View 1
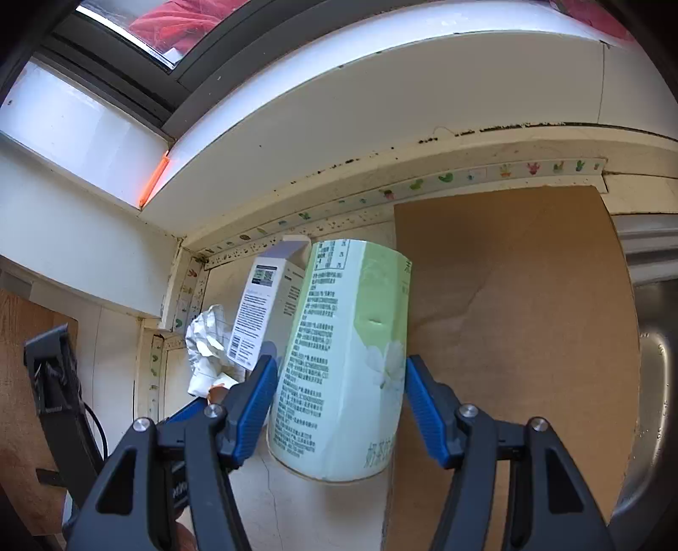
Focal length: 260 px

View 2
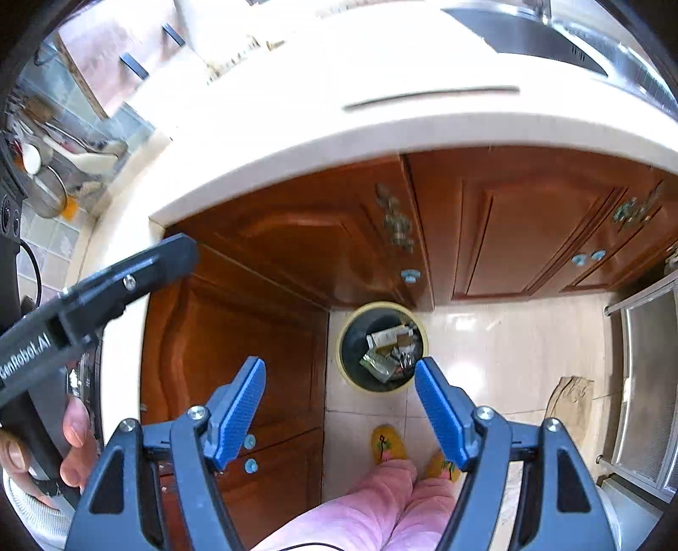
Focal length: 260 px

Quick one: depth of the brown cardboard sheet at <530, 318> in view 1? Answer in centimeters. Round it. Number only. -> 12
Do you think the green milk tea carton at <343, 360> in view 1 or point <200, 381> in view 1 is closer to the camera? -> green milk tea carton at <343, 360> in view 1
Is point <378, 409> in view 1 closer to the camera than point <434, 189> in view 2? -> Yes
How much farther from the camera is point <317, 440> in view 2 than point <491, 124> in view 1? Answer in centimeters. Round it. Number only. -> 64
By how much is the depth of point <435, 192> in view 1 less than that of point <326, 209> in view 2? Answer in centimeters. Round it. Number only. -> 12
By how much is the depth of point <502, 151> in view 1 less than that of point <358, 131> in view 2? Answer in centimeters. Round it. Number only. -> 4
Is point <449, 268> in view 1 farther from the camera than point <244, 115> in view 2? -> No
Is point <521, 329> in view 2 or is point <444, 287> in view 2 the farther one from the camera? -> point <521, 329> in view 2
